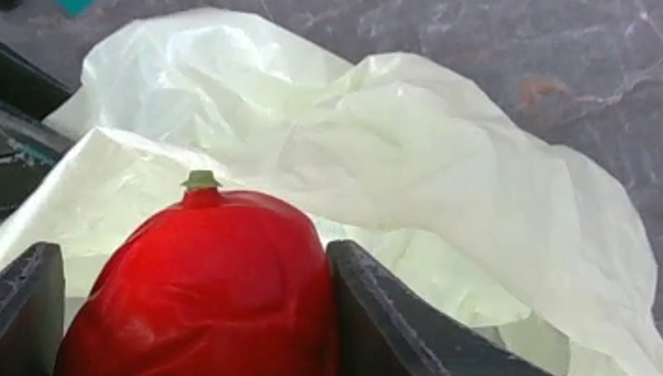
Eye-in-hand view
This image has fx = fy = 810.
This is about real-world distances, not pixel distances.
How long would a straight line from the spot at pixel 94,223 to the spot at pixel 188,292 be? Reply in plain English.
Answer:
Around 4.3 inches.
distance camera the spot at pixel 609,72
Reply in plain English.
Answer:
That's 14.1 inches.
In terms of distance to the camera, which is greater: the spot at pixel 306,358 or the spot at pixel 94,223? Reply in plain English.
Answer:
Looks like the spot at pixel 94,223.
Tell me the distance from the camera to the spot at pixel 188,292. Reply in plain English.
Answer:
About 4.5 inches from the camera.
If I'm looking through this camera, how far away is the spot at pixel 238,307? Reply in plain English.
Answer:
That's 4.6 inches.
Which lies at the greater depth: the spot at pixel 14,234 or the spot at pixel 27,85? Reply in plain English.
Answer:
The spot at pixel 27,85 is the farther one.
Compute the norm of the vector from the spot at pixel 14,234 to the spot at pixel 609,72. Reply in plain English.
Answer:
It comes to 10.1 inches.
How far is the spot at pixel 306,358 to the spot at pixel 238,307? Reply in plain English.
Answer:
About 0.5 inches, straight-line.
